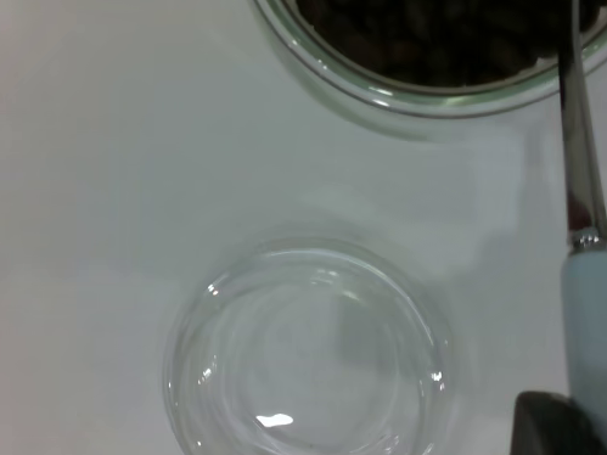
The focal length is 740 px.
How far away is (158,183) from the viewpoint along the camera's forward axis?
237 millimetres

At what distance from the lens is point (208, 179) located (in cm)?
23.5

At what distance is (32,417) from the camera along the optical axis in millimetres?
251

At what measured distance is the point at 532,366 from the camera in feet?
0.759

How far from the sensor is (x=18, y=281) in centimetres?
24.5

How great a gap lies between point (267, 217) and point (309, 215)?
0.014 meters

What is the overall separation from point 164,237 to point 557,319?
0.413 ft

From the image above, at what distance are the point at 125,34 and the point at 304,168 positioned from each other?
69 millimetres

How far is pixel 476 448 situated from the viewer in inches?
9.32

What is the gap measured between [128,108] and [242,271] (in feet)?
0.206

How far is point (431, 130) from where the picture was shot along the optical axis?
226 millimetres

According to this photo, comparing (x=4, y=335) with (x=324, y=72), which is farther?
(x=4, y=335)

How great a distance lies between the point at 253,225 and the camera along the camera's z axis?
0.235 metres

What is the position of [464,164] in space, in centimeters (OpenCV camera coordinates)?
(4.9, -1.9, 22.6)

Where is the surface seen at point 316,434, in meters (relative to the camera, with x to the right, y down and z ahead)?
(0.004, 0.068, 0.242)

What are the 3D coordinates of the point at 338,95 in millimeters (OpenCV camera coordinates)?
(11, -40, 227)

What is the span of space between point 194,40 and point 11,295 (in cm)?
10.3

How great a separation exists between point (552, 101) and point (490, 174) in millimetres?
27

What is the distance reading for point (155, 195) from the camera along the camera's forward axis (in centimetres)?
23.7
